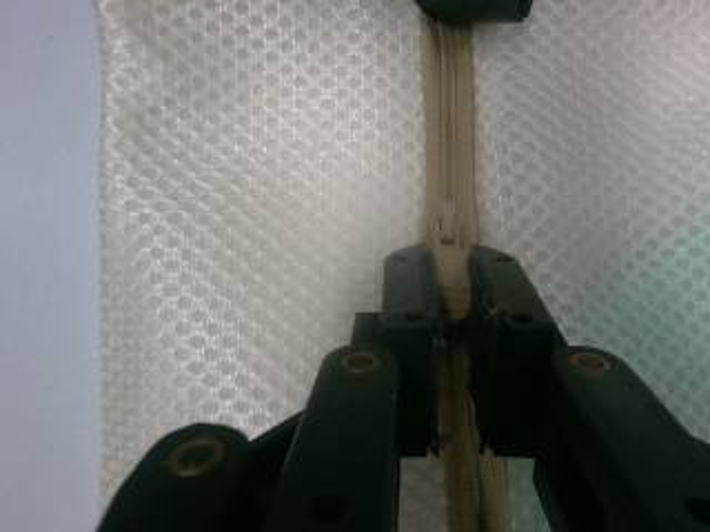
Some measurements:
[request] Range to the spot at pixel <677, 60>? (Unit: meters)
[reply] 0.115 m
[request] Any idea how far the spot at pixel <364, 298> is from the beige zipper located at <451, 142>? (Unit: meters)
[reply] 0.043 m
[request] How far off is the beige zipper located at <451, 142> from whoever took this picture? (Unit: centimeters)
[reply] 11.6 cm
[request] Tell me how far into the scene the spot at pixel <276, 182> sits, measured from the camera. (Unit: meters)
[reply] 0.117 m
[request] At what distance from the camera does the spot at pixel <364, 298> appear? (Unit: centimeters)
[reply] 11.5 cm
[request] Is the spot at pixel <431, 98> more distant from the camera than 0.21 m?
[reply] no
